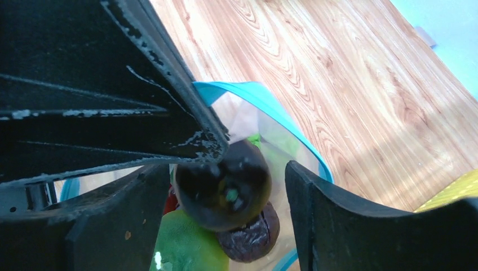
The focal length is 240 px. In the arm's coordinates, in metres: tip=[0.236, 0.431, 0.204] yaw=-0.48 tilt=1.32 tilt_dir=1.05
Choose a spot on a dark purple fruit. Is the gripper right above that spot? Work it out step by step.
Dark purple fruit: at (223, 190)
Going straight down, the gripper lands at: (211, 207)
Error right in the image ~ -0.002 m
Error up in the image ~ -0.019 m (measured parallel to the ground, though from here the point appears above the landing spot)
Image right, in the arm's axes = (cos(yaw), sin(yaw)) = (cos(-0.48), sin(-0.48)) = (0.887, -0.462)
Image up, in the arm's axes = (-sin(yaw), cos(yaw)) = (0.462, 0.887)
Move = error right * image right + error up * image up = -0.002 * (0.887, -0.462) + (-0.019) * (0.462, 0.887) = (-0.011, -0.016) m
Goal = tip + move = (0.236, 0.431) + (-0.011, -0.016) = (0.225, 0.415) m
Length of the move = sqrt((-0.011)**2 + (-0.016)**2) = 0.019 m
Lined up (within 0.02 m)? 0.019 < 0.02, so yes
